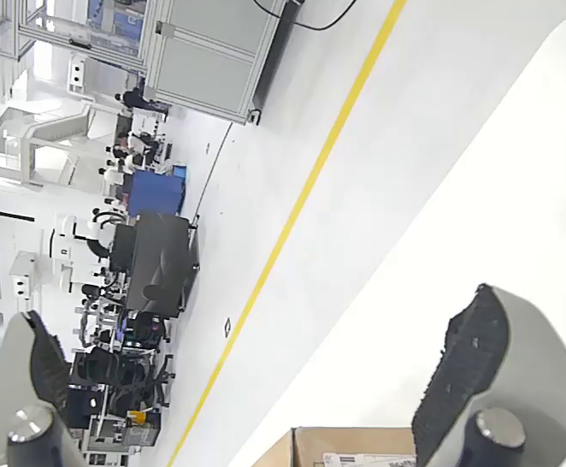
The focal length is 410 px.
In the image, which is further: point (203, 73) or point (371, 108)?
point (203, 73)

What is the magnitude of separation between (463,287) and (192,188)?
4.274 meters

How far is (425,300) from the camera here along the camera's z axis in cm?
42.0

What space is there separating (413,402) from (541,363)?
0.361 meters

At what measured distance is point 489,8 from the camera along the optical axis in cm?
132.7

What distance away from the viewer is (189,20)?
9.188 feet

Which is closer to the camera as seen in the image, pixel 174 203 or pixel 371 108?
pixel 371 108

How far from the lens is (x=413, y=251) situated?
17.90 inches

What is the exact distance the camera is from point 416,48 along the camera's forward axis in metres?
1.651

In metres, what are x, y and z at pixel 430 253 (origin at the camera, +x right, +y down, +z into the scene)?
(0.151, 0.022, 0.430)

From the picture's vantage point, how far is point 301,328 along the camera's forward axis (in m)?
1.950

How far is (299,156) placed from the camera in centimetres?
240.7

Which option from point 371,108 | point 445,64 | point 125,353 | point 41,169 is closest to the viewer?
point 445,64

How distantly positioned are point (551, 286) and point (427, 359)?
5.57 inches

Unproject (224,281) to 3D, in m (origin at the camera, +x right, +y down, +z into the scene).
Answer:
(-0.480, 0.383, 3.166)

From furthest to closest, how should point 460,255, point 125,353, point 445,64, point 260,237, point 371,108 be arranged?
point 125,353 → point 260,237 → point 371,108 → point 445,64 → point 460,255

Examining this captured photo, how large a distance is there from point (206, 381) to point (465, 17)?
2.729 meters

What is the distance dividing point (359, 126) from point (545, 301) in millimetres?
1723

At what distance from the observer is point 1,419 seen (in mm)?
79

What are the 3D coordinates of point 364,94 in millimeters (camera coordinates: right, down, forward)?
(358, -623, 1949)

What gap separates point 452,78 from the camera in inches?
55.93

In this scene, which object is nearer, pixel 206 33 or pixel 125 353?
pixel 206 33

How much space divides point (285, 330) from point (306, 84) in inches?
58.29
